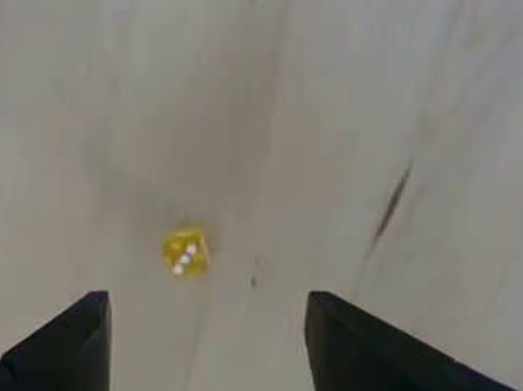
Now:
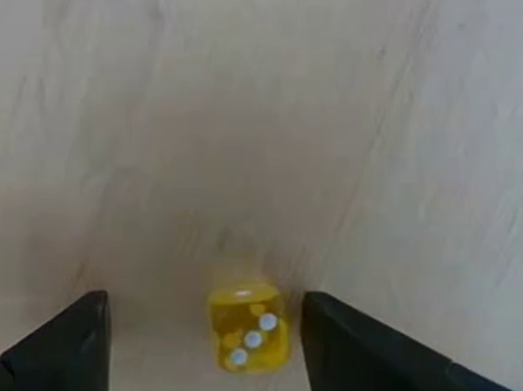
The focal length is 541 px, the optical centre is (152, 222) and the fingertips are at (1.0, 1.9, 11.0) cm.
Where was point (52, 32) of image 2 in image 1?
[57, 99]
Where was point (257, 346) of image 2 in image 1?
[188, 263]
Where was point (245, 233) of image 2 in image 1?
[183, 205]
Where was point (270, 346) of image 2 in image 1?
[196, 263]
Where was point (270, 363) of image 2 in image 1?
[197, 273]
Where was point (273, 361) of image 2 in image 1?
[199, 272]
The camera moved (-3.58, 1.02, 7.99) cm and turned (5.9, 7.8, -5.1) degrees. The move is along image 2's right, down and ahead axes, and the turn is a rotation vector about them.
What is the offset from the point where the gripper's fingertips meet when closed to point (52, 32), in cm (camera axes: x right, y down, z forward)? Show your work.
Same point in image 1: (57, 99)
Lens distortion: small
Without the rotation = (57, 99) rotated by (-5.9, -7.8, 5.1) degrees = (-9, 142)
Disparity in y = 142 - 32 = 110 px
Pixels from centre = 142 - 222 = -80 px
Depth = (focal length * move down - pixels from centre * move ahead) / disparity = (541 * 1.02 - (-80) * 7.99) / 110 = (551.82 - (-639.2)) / 110 = 1191.02 / 110 = 10.8 cm
Right of the camera = (x - centre x) * depth / focal length = (52 - 152) * 10.8 / 541 = -2.0 cm
Down from the camera = (y - centre y) * depth / focal length = (32 - 222) * 10.8 / 541 = -3.8 cm
Offset = (right, down, depth) - fingertips = (-2.0, -3.8, 10.8) - (1.0, 1.9, 11.0) = (-3.0, -5.7, -0.2) cm
Is that point where the fingertips would close? no
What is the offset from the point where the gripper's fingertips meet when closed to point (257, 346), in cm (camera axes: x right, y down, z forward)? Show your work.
Same point in image 1: (188, 263)
Lens distortion: small
Without the rotation = (188, 263) rotated by (-5.9, -7.8, 5.1) degrees = (108, 320)
Disparity in x = 108 - 257 = -149 px
Pixels from centre = 108 - 152 = -44 px
Depth = (focal length * move right - pixels from centre * move ahead) / disparity = (541 * (-3.58) - (-44) * 7.99) / (-149) = (-1936.78 - (-351.56)) / (-149) = -1585.22 / (-149) = 10.6 cm
Right of the camera = (x - centre x) * depth / focal length = (257 - 152) * 10.6 / 541 = 2.1 cm
Down from the camera = (y - centre y) * depth / focal length = (346 - 222) * 10.6 / 541 = 2.4 cm
Offset = (right, down, depth) - fingertips = (2.1, 2.4, 10.6) - (1.0, 1.9, 11.0) = (1.1, 0.5, -0.4) cm
Is that point where the fingertips would close? yes
